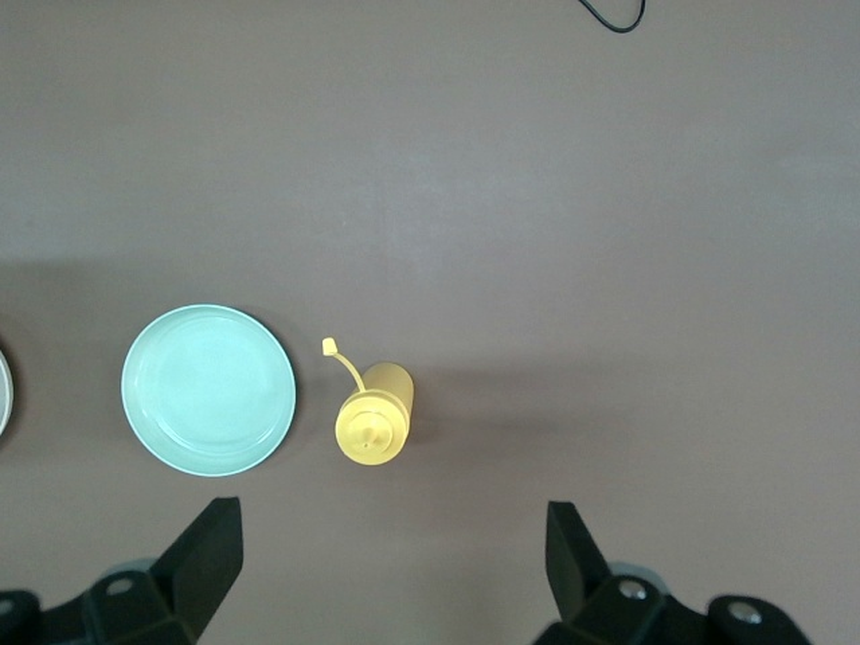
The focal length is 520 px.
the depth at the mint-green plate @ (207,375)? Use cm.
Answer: approx. 60.0cm
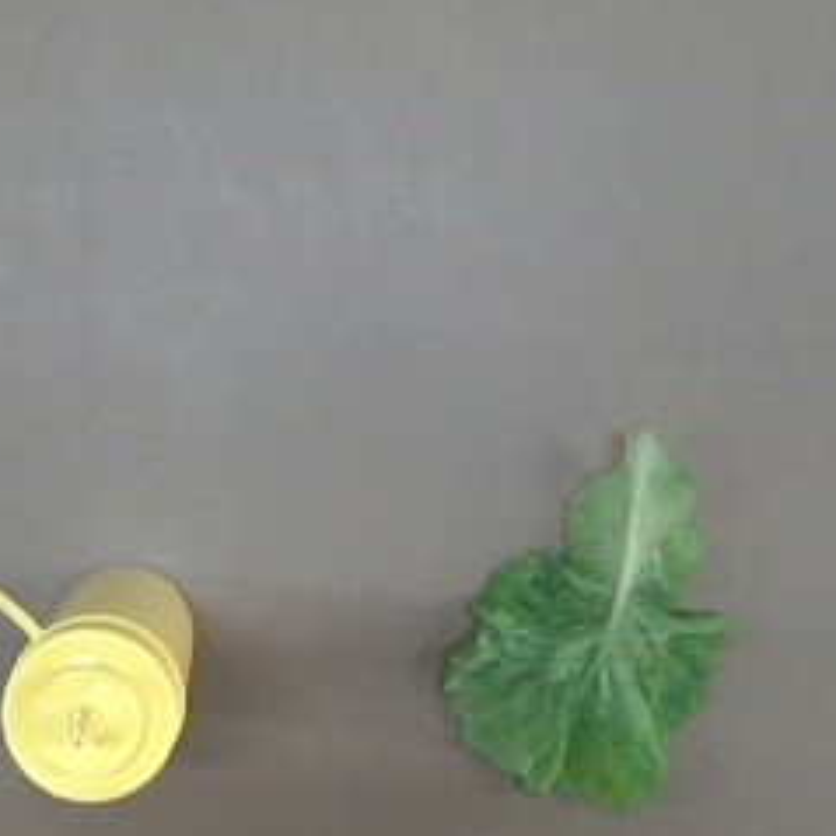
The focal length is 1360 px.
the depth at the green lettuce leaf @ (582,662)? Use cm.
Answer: approx. 60.7cm
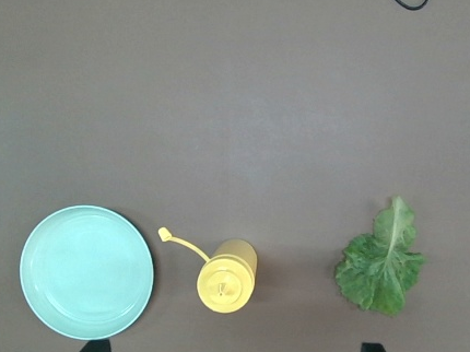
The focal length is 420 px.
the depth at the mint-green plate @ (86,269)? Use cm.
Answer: approx. 63.1cm
